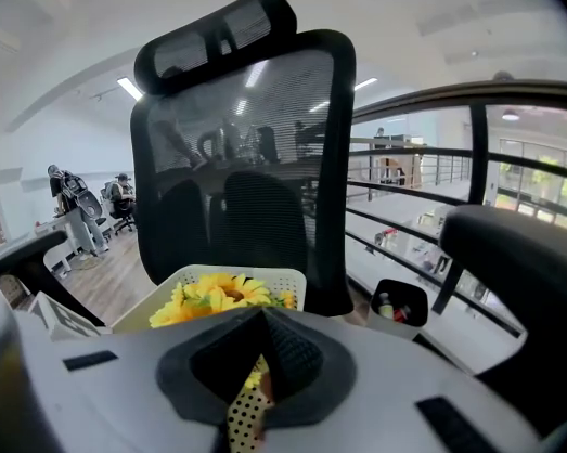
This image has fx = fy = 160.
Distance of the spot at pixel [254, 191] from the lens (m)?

0.249

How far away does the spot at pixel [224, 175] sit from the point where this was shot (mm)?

253

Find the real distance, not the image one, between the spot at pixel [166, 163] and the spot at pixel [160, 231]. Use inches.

5.6

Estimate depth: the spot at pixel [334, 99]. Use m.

0.202

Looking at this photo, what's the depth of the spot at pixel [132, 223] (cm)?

246.6

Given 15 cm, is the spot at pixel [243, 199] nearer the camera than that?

no

